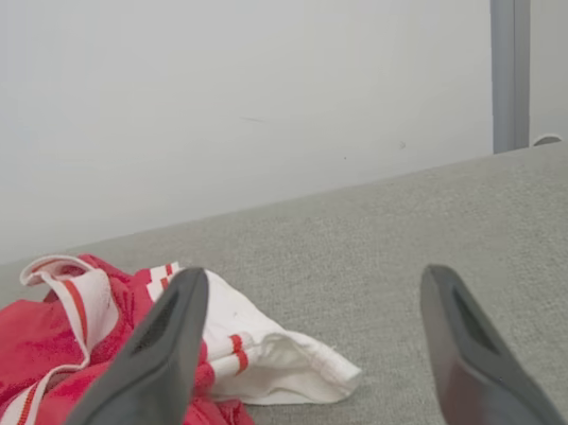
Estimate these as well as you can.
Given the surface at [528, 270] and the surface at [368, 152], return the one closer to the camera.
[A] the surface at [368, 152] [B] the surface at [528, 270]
[B] the surface at [528, 270]
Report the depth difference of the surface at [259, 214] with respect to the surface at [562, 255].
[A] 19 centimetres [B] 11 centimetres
[B] 11 centimetres
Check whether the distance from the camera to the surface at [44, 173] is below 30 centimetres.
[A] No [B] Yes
[A] No
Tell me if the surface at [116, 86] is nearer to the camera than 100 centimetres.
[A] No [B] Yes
[B] Yes
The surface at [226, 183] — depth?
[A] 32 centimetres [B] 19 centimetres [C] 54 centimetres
[C] 54 centimetres
